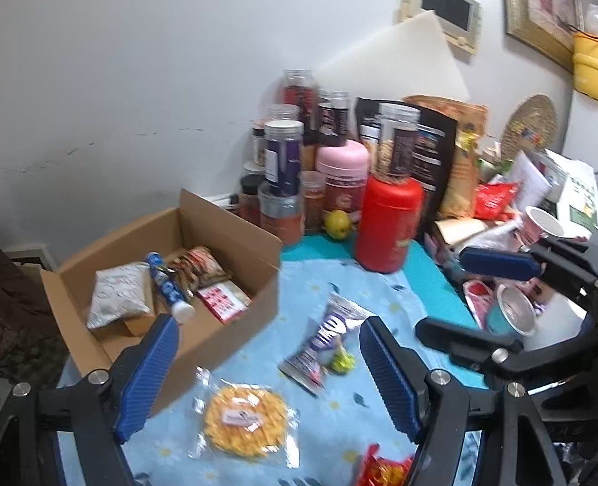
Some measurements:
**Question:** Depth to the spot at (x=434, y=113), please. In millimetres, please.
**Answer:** 423 mm

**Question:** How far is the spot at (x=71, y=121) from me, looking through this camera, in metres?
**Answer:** 0.479 m

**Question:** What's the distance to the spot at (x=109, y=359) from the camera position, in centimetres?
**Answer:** 30.6 cm

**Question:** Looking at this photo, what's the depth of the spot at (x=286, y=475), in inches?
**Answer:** 8.9 in

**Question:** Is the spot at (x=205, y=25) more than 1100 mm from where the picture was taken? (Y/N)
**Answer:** N

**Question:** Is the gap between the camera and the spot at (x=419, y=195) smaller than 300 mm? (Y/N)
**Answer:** N

